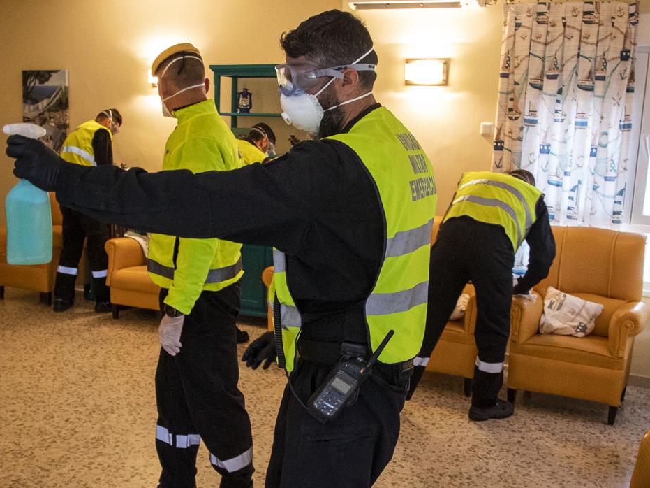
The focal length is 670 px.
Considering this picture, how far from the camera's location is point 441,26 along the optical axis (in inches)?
188

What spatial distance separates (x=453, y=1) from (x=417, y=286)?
141 inches

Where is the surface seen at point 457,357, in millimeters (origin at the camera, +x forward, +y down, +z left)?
(4062, 684, -798)

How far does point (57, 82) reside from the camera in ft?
20.6

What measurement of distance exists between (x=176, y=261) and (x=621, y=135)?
3310mm

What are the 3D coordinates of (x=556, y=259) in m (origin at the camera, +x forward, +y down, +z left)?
(4.38, 0.10, -1.50)

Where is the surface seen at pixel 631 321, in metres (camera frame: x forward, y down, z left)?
(3.66, 0.42, -1.65)

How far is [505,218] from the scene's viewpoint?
3.50 m

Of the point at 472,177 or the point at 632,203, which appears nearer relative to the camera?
the point at 472,177

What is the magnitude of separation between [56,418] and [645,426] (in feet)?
10.5

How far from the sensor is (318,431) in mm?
1430

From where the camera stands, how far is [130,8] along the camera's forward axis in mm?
5922

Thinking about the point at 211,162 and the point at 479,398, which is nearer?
the point at 211,162

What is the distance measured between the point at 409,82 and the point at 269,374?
2.30 metres

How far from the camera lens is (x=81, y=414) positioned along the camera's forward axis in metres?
3.48

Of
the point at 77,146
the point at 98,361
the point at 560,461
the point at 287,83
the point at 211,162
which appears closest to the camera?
the point at 287,83

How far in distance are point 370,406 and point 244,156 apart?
2327 mm

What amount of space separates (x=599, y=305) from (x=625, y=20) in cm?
179

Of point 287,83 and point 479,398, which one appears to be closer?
point 287,83

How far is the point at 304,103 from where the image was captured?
5.01 ft

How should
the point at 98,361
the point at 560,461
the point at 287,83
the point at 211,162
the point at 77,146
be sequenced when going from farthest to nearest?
the point at 77,146, the point at 98,361, the point at 560,461, the point at 211,162, the point at 287,83

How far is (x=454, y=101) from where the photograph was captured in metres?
4.85

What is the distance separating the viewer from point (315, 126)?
1.57m
